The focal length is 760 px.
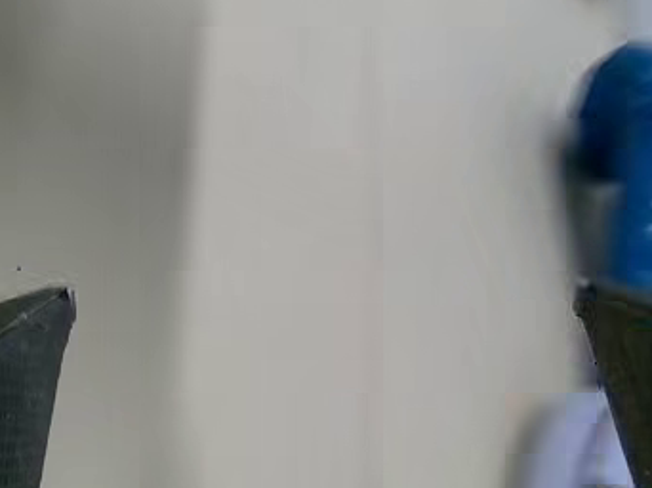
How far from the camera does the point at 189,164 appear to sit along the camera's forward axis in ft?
0.77

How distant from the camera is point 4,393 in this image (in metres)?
0.07

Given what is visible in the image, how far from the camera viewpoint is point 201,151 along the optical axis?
0.24 metres

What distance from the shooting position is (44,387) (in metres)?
0.09
